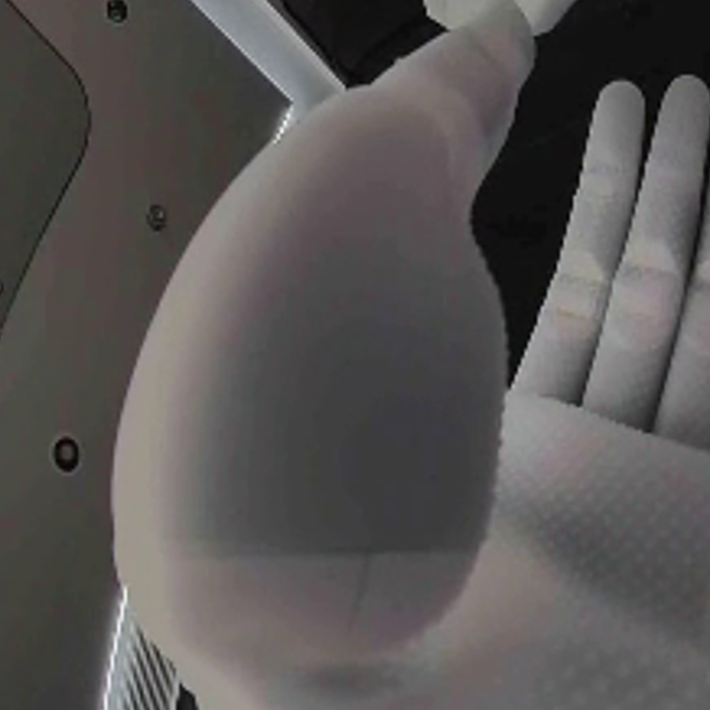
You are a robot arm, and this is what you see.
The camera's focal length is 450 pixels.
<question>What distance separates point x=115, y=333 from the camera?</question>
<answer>It's roughly 1118 mm from the lens.</answer>
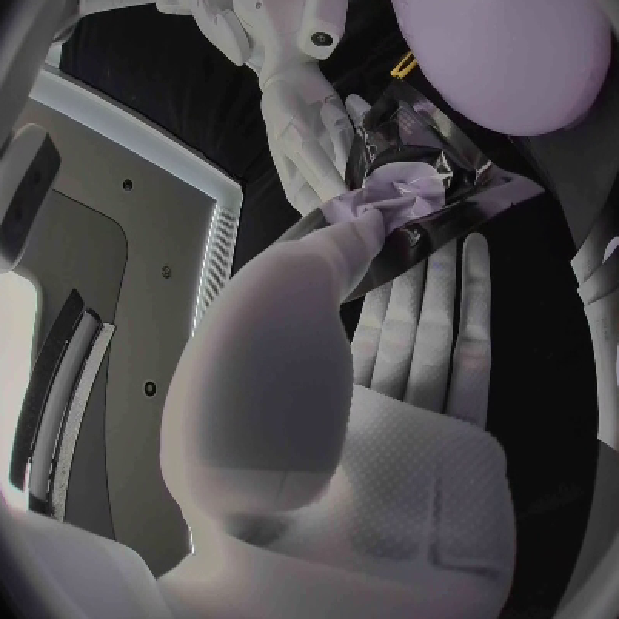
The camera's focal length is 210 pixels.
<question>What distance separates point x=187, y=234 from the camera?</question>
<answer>It's roughly 1239 mm from the lens.</answer>
